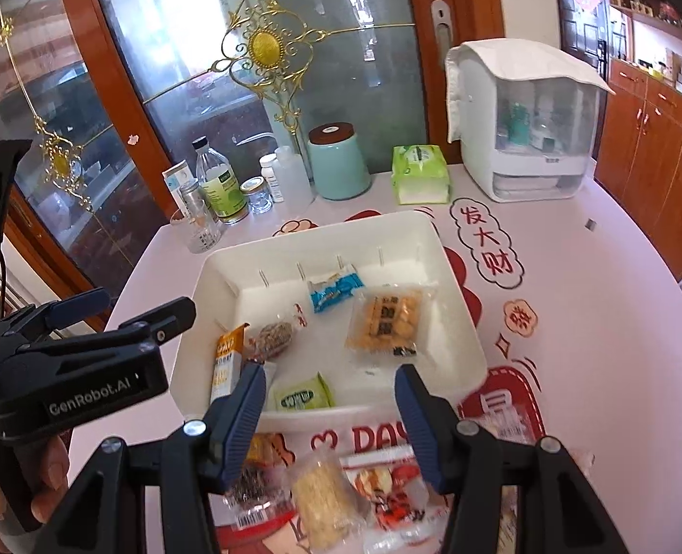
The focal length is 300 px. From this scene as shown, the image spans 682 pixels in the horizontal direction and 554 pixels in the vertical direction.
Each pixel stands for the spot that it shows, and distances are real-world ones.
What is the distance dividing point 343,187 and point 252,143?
237mm

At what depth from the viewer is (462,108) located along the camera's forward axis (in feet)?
1.51

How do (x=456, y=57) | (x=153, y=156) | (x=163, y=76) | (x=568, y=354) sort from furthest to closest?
1. (x=153, y=156)
2. (x=163, y=76)
3. (x=456, y=57)
4. (x=568, y=354)

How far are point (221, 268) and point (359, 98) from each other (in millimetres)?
439

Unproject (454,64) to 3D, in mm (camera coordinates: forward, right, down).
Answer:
(410, 209, -387)

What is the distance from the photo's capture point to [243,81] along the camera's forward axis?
48.5cm

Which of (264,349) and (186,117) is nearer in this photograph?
(264,349)

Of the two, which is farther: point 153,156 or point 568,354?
point 153,156

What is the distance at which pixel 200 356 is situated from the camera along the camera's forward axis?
328 millimetres

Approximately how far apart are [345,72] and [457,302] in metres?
0.50

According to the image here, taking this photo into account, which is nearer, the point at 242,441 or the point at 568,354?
the point at 242,441

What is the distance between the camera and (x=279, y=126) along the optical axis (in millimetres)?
569

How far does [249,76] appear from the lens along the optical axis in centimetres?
47.9

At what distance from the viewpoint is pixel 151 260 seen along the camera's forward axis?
600mm

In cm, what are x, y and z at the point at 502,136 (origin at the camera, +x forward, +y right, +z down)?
(39.9, 26.8, -23.4)

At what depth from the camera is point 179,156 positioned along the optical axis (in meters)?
0.58

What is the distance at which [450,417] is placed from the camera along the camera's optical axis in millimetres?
80

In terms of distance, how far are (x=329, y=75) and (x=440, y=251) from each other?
1.428 feet

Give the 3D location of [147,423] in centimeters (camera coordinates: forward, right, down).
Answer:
(32.5, -28.1, 21.0)

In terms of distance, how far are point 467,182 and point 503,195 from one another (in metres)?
0.09

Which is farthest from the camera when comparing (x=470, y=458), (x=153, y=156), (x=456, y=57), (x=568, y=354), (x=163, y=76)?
(x=153, y=156)

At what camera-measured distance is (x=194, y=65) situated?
437 mm

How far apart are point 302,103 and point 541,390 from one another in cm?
64.0
